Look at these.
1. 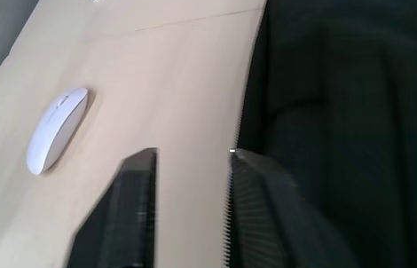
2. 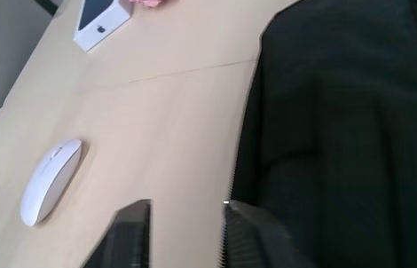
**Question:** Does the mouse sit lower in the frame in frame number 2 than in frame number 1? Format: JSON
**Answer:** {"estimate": "yes"}

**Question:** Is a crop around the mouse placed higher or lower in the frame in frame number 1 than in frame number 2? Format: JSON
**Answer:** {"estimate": "higher"}

